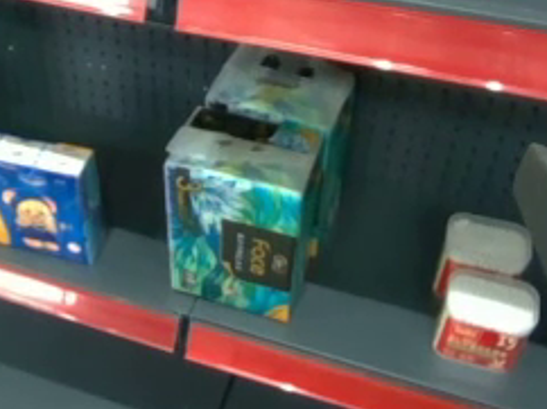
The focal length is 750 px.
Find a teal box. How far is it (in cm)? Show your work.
Pixel: (236, 179)
Endpoints: (167, 203), (306, 221)
Span in the image = √((306 - 167)² + (221 - 203)²) = 140 px
Physical span ≈ 13.2 cm
Distance = focal length · physical span / span in the image = 750 · 13.2 / 140 = 70.7 cm
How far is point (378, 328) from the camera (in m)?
0.770
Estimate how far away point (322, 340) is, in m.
0.758
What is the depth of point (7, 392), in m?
1.104
